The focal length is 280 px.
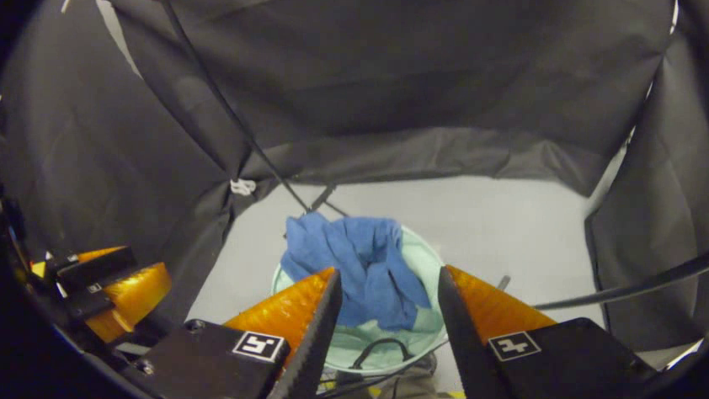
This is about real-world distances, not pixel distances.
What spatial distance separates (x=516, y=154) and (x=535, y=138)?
0.113 meters

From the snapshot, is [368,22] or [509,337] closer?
[509,337]

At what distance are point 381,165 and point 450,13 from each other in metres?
0.724

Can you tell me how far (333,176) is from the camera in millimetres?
1177

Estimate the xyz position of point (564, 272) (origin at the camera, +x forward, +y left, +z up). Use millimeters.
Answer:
(757, -771, -350)

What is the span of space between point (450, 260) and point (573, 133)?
0.732m

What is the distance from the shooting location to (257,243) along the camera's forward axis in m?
1.180

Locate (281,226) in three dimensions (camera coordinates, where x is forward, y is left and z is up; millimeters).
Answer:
(1174, 327, -144)

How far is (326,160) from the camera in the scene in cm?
113.7

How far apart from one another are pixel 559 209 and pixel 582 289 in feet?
1.321

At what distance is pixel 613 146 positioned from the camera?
2.153 feet

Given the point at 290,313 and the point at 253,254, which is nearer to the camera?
the point at 290,313

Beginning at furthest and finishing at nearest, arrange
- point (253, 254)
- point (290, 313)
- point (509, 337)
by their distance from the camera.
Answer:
point (253, 254), point (290, 313), point (509, 337)

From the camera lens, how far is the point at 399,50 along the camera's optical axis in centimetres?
61.2

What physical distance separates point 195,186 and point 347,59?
0.803m

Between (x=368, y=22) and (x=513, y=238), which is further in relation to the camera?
(x=513, y=238)

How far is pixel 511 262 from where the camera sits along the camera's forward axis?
852 millimetres

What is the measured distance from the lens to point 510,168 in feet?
3.170

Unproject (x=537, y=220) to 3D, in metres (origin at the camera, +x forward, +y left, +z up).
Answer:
(0.881, -0.711, -0.120)

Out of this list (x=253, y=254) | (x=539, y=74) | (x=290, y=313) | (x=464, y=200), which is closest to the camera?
(x=290, y=313)

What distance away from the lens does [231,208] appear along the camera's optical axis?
48.17 inches

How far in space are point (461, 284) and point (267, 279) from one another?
1.133 meters

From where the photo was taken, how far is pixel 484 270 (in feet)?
2.871
